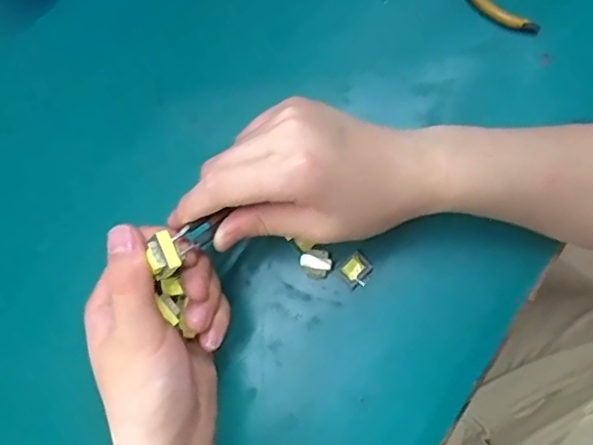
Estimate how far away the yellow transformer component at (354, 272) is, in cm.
37.5
